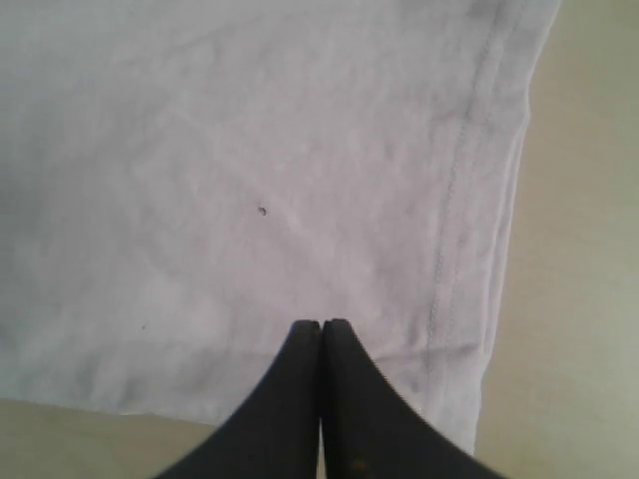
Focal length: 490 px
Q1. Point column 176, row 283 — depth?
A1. Looks like 19.3 centimetres.

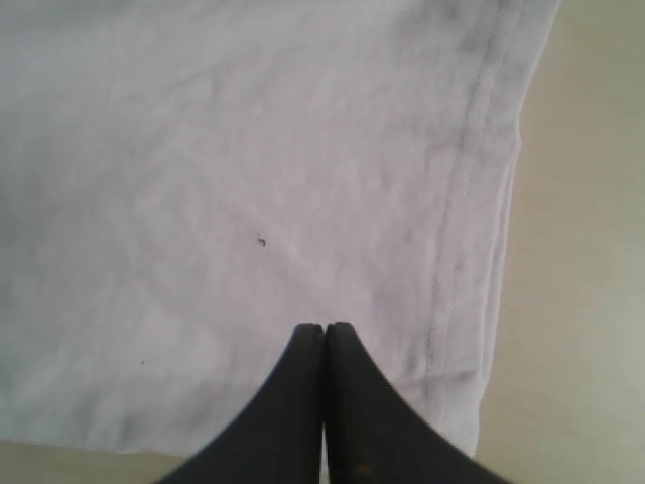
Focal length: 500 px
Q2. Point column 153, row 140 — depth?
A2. Looks like 19.1 centimetres.

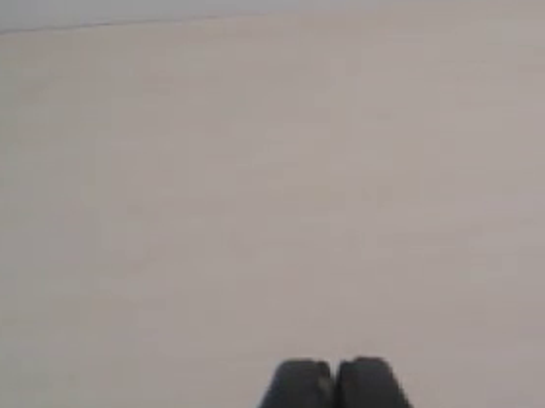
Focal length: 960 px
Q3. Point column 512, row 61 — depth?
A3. Looks like 57.0 centimetres.

